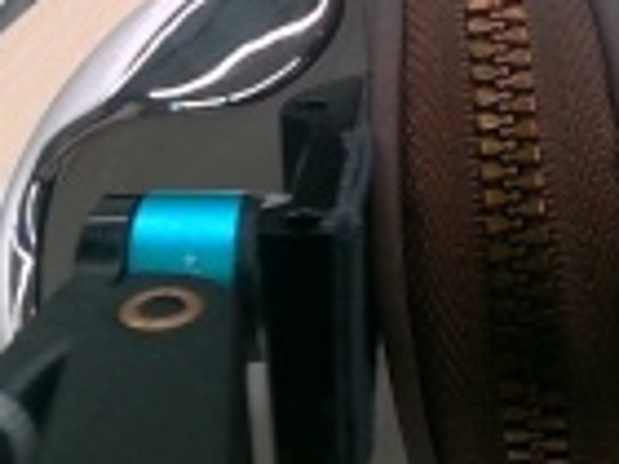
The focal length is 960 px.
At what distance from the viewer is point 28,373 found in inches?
2.98

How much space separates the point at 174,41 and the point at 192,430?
88 mm

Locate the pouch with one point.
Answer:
(506, 240)

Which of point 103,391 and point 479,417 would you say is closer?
point 103,391

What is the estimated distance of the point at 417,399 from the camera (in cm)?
9.5

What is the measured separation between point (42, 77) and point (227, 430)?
0.306m

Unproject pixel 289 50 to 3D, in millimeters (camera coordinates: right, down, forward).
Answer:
(-3, -26, 138)

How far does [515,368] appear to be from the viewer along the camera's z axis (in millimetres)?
92

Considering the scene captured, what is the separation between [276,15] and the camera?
0.142 meters

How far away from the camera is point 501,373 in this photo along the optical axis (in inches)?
3.63

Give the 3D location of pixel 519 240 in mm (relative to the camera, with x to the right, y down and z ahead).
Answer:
(20, 1, 90)

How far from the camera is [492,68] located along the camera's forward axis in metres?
0.093

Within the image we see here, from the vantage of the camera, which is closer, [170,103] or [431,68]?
[431,68]

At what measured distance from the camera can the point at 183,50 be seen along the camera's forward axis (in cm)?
13.9

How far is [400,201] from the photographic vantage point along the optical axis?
93mm

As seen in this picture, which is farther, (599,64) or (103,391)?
(599,64)

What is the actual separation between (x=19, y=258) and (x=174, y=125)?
28mm

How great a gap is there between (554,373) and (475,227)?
1.6cm
